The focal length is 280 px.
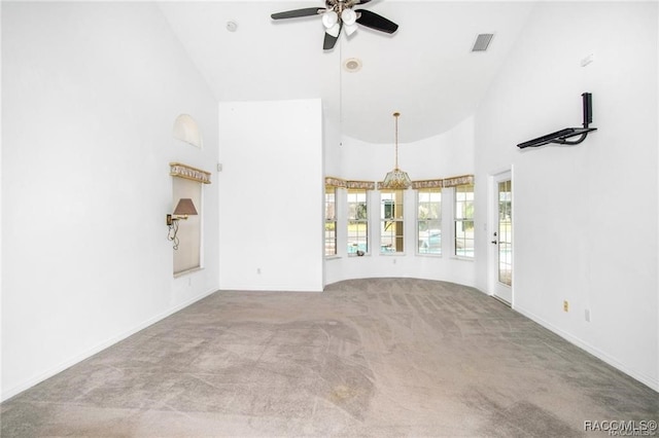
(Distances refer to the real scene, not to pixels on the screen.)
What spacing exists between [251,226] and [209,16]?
329cm

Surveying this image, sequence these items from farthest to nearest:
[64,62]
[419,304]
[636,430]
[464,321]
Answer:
[419,304], [464,321], [64,62], [636,430]

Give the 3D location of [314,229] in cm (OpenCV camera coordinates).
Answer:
(-28, 20, 523)

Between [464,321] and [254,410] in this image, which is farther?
[464,321]

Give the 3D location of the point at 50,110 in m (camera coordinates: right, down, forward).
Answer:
(-2.41, -0.94, 2.41)

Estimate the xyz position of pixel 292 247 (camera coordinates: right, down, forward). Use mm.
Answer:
(-691, 535, 5270)

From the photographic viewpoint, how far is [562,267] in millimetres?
3160

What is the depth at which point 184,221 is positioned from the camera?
173 inches

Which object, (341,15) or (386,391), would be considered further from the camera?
(341,15)

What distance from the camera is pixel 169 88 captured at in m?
3.95

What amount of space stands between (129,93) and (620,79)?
499cm

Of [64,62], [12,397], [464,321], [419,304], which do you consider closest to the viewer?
[12,397]

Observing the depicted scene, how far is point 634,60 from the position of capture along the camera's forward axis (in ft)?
7.72

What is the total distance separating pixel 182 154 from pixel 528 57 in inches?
198

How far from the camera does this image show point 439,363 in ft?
8.53

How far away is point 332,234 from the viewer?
20.4 feet

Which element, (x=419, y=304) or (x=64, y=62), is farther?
(x=419, y=304)

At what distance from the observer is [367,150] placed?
6.64 m

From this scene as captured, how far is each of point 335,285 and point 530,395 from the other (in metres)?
3.97

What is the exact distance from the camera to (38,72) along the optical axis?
2320 millimetres

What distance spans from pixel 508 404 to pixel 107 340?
376 centimetres

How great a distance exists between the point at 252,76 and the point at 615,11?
4519 millimetres

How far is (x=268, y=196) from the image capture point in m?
5.29
